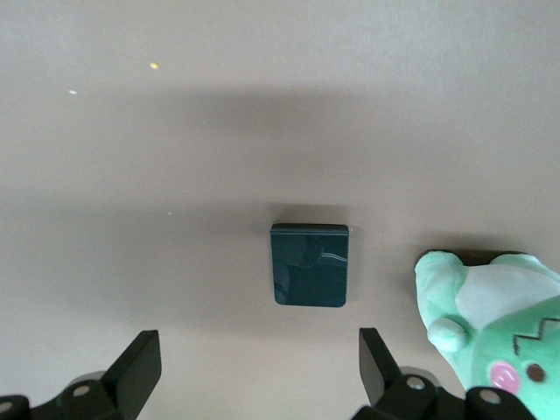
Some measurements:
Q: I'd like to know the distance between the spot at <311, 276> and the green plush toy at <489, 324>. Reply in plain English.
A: Around 154mm, point to point.
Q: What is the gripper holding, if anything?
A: Nothing; its jaws are open and empty.
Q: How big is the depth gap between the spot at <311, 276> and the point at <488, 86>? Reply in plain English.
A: Close to 71mm.
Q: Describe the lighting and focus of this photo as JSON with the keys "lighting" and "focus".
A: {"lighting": "soft indoor light with diffuse shadows", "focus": "mostly clear, slightly soft"}
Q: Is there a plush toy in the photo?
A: Yes, there is a plush toy at the right side of the photo.
